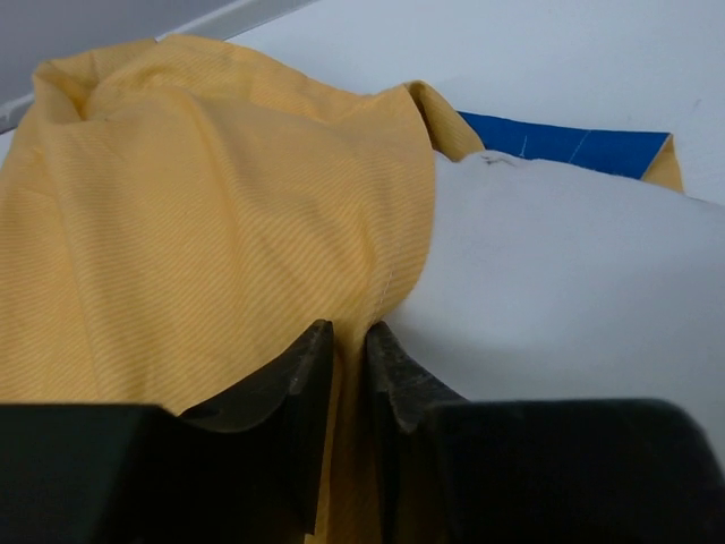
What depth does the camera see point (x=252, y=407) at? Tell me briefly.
About 7.7 centimeters from the camera.
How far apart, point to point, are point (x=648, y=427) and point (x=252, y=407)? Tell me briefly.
Roughly 6.1 centimeters in a straight line.
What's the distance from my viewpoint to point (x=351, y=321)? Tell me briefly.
14.2 centimeters or so.
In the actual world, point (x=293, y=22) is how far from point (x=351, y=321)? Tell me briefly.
Roughly 34.2 centimeters in a straight line.
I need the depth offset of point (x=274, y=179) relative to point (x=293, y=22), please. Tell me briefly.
Approximately -20.9 centimeters.
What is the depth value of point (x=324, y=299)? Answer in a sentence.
I'd estimate 14.5 centimeters.
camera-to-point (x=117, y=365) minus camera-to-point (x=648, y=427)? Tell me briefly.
12.0 centimeters, approximately.
